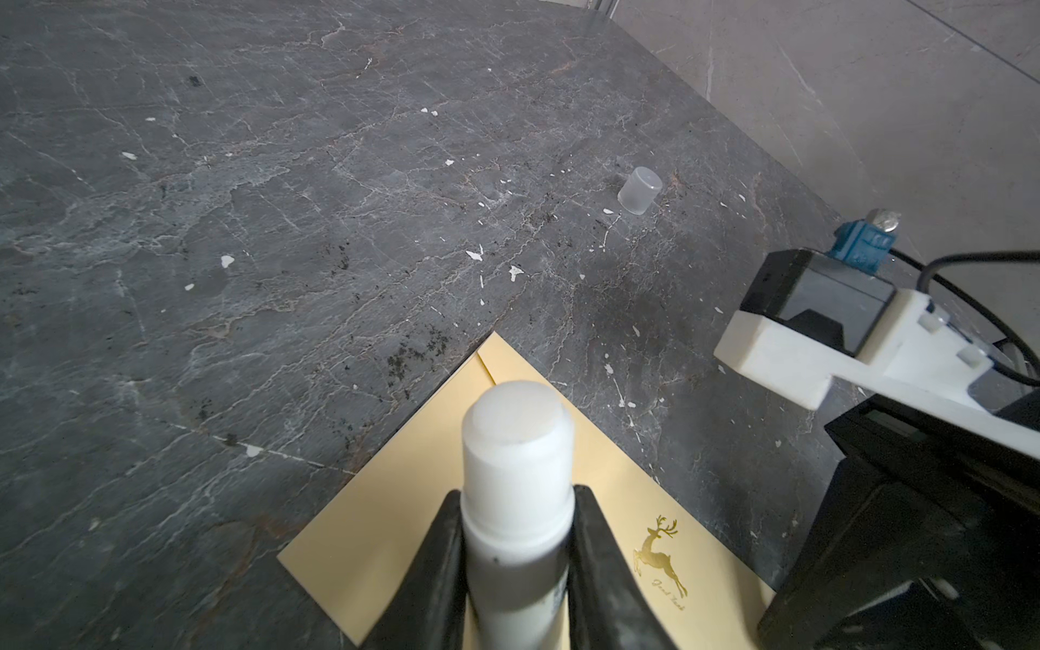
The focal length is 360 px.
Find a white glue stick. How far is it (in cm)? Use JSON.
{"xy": [518, 425], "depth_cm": 6.8}
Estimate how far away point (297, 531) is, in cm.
11.5
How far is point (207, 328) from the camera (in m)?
0.137
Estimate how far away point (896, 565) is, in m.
0.118
